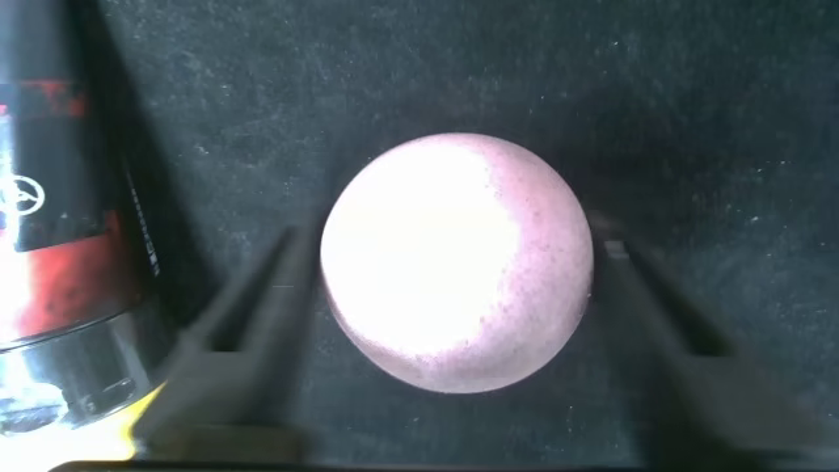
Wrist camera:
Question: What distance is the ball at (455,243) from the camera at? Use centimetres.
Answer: 8.3 centimetres

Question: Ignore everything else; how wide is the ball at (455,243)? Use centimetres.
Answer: 6.0 centimetres

